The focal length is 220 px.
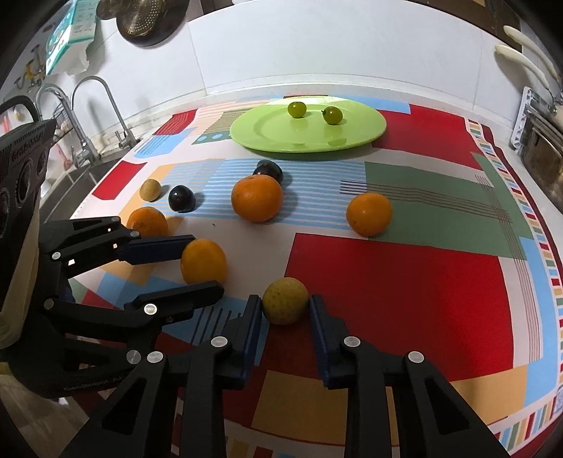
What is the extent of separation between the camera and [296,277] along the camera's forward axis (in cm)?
14.1

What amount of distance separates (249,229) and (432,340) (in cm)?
15.5

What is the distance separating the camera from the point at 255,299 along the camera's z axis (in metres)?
0.11

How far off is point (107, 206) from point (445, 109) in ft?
1.99

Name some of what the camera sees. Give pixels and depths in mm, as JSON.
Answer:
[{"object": "small yellow speckled fruit", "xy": [285, 300], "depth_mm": 109}]

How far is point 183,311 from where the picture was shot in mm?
101

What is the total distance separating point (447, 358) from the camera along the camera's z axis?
0.09m

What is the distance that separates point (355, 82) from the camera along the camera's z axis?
306 millimetres

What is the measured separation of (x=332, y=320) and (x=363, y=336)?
0.03 m

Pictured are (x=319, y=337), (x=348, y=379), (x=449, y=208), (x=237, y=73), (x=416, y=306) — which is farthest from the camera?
(x=237, y=73)

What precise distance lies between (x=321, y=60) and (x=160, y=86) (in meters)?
0.39

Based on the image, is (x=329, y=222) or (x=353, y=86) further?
(x=353, y=86)

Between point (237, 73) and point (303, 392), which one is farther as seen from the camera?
point (237, 73)

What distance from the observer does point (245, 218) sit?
162mm

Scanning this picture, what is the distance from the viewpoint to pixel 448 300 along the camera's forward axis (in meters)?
0.11

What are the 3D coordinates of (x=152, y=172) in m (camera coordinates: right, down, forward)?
(-0.199, -0.105, 0.271)

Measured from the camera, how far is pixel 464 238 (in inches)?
5.41

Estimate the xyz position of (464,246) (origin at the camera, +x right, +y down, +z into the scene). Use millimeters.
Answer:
(148, 4, 133)
